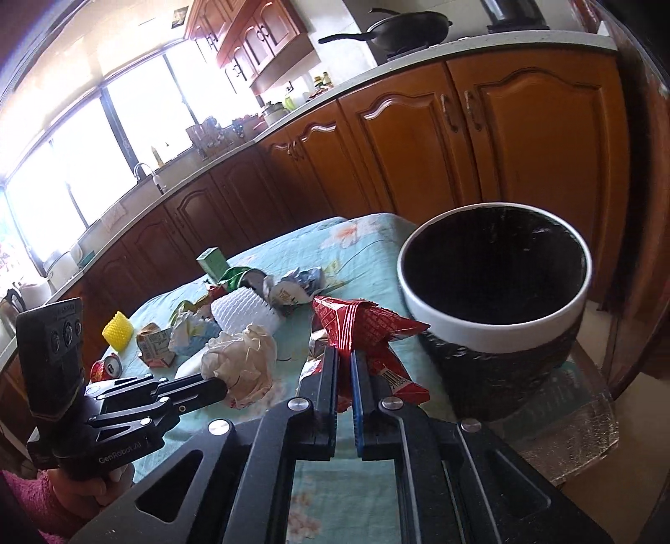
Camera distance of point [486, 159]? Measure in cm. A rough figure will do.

56 cm.

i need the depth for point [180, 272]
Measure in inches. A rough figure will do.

58 in.

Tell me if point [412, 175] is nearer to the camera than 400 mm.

No.

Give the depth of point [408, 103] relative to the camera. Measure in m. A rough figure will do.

0.61 m.

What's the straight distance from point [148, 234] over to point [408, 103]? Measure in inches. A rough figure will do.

62 in.

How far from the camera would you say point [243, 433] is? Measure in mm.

67 mm.

